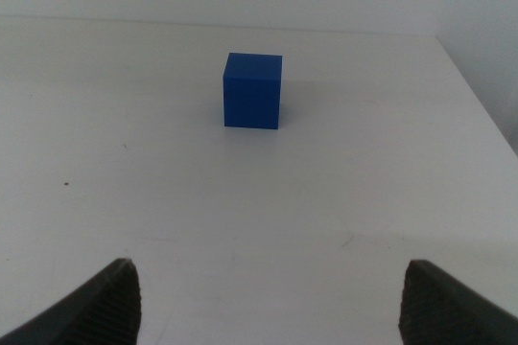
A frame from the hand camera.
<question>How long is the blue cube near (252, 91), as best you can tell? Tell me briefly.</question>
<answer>Probably 7.2 centimetres.</answer>
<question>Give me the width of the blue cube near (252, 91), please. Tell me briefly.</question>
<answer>Somewhere near 5.0 centimetres.</answer>
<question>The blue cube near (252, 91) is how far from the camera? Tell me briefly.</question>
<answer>The depth is 38.5 centimetres.</answer>
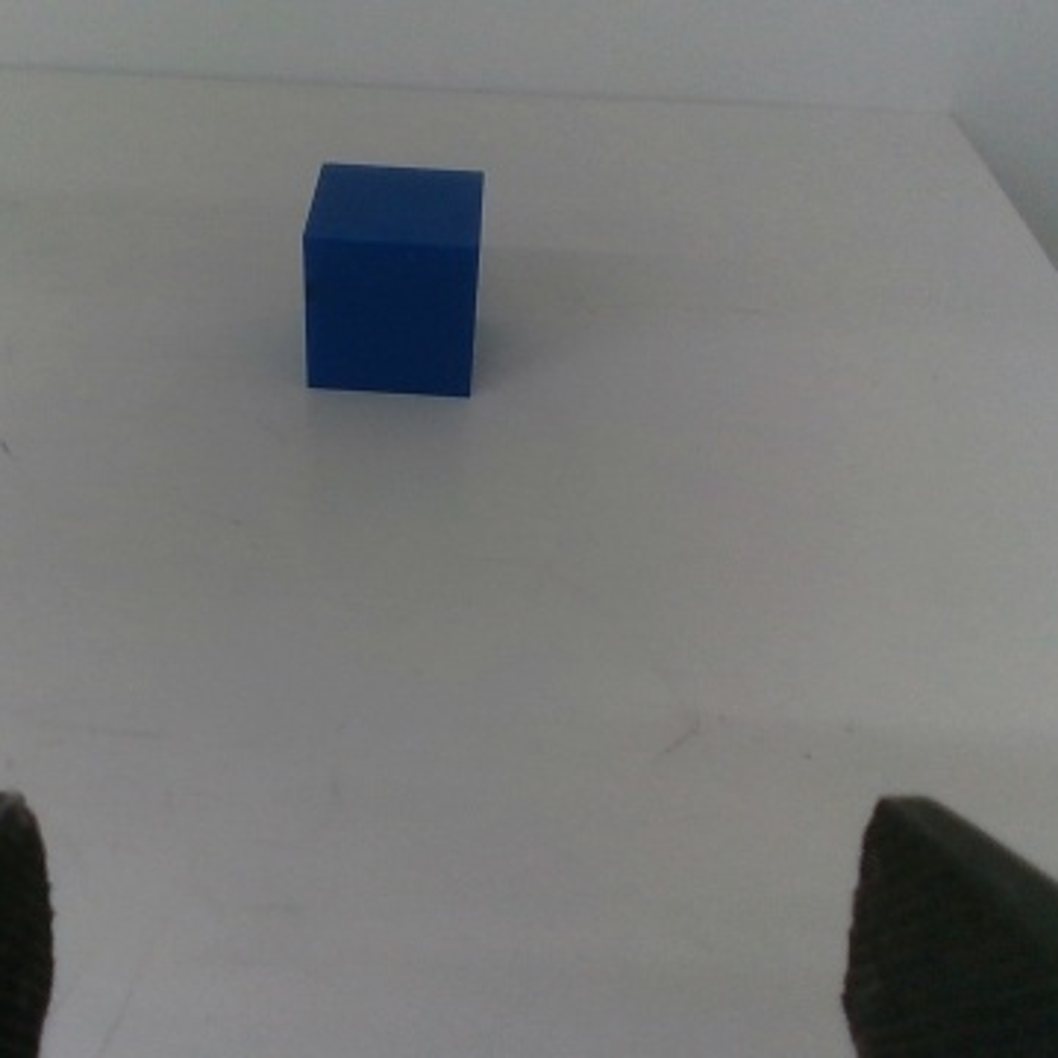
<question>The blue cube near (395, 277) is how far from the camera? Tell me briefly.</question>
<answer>The depth is 38.6 centimetres.</answer>
